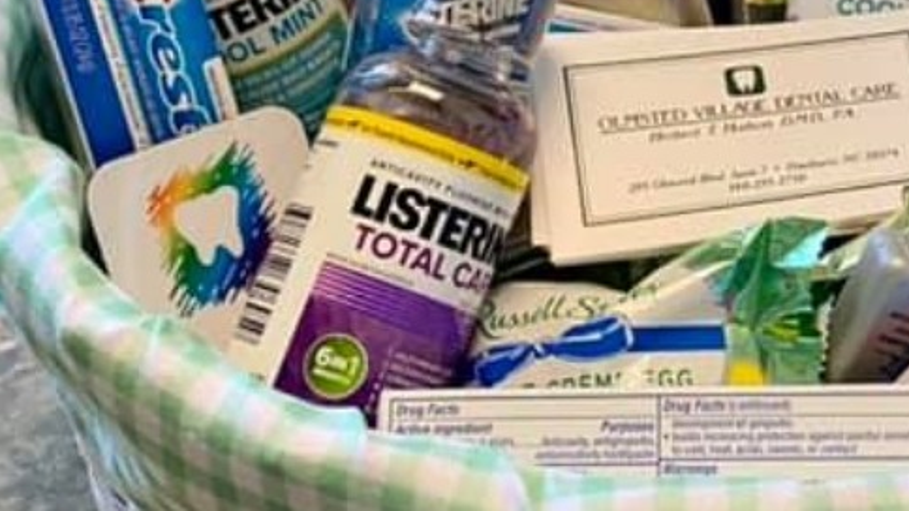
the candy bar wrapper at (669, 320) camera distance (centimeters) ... 65.2
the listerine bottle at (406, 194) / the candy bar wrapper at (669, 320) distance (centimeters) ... 6.1
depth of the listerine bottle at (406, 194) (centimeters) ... 64.0
